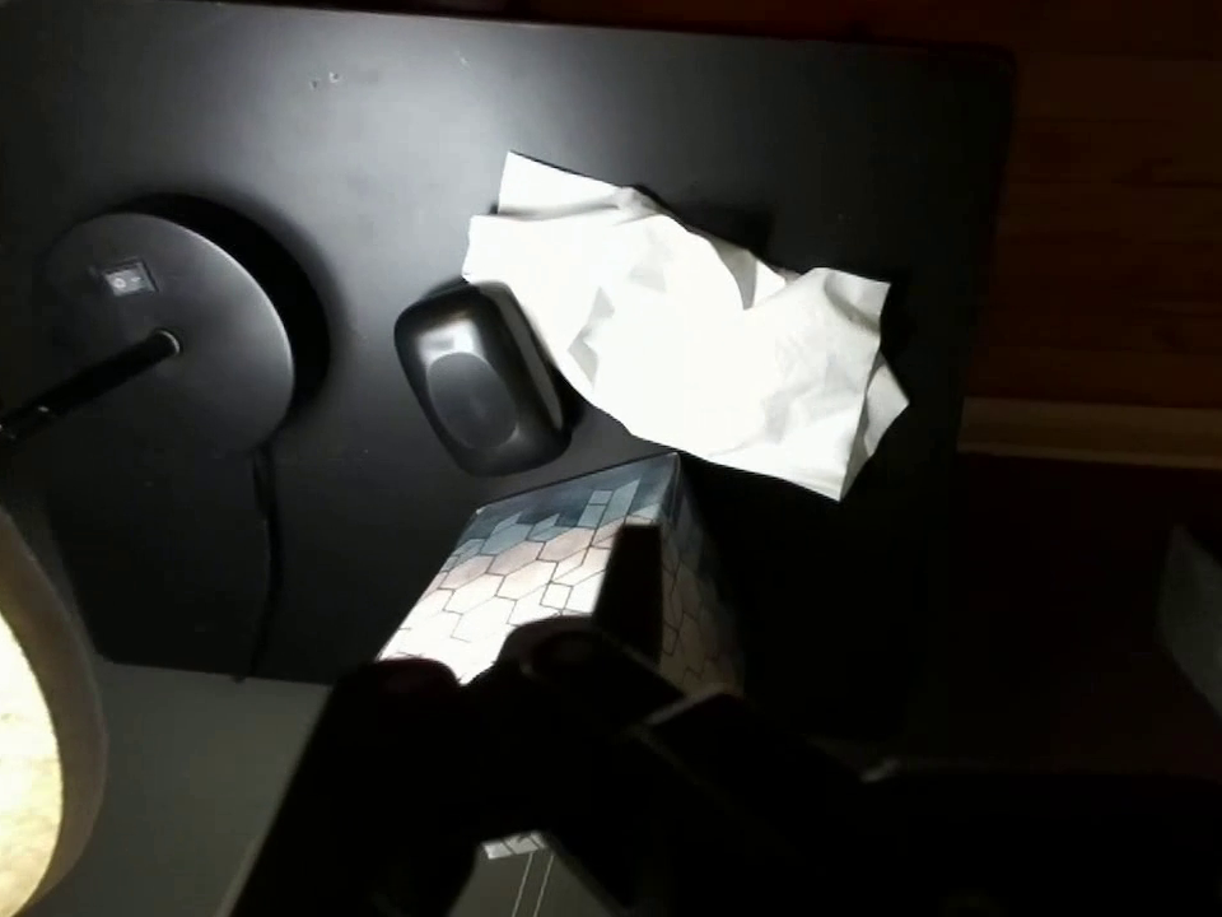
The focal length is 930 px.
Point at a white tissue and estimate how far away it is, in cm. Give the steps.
Pixel: (709, 345)
Endpoints: (469, 250), (901, 411)
Apparent size = √((901 − 469)² + (411 − 250)²) = 461 px
Real size ≈ 20.6 cm
Distance = focal length × real size / apparent size = 930 × 20.6 / 461 = 41.6 cm
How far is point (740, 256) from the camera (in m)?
0.397
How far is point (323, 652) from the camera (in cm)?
54.1
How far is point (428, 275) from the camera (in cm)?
42.2
